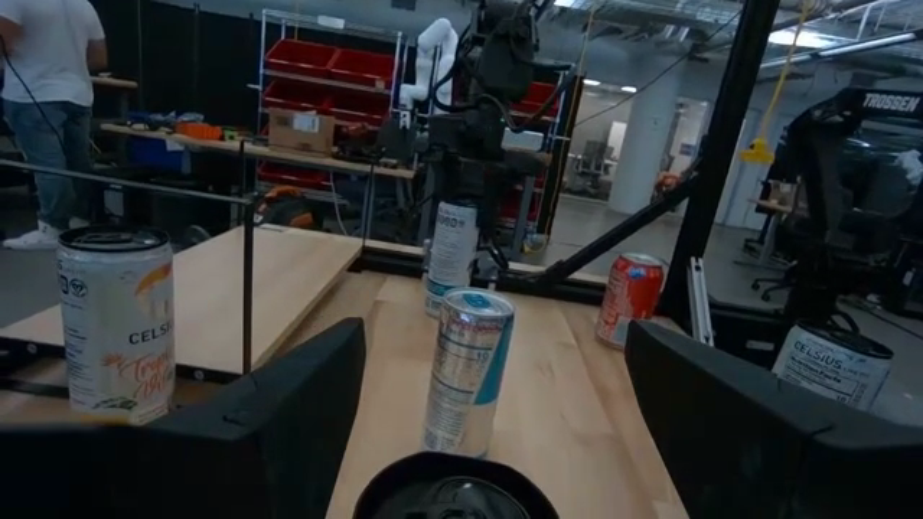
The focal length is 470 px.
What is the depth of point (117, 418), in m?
0.283
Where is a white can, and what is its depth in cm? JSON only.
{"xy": [113, 258], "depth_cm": 26.1}
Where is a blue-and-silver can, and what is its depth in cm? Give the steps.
Location: (476, 316)
Edges: (432, 366), (502, 376)
Span in pixels = √((502 - 432)² + (376 - 366)²) = 71 px
True span ≈ 5.0 cm
Depth = focal length · true span / span in pixels = 470 · 5.0 / 71 = 33.1 cm
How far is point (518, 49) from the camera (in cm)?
50.3
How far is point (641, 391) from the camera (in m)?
0.101
